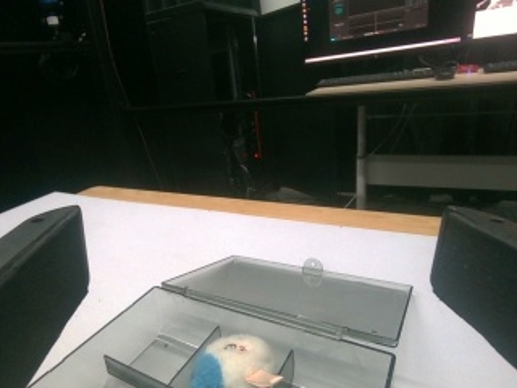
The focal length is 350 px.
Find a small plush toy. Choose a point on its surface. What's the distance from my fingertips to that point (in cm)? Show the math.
Where the fingertips would meet: pixel (247, 221), depth: about 11.2 cm
Small plush toy: pixel (235, 364), depth: about 20.0 cm
Ahead = object depth - fingertip depth = 20.0 - 11.2 = 8.8 cm
Right of the fingertips: about 0.0 cm
Down from the fingertips: about 8.9 cm
Straight-line distance = sqrt(ahead^2 + right^2 + down^2) = sqrt(8.8^2 + 0.0^2 + 8.9^2) = 12.5 cm
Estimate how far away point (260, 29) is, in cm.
211.5
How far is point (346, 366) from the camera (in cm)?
21.0
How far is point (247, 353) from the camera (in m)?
0.206
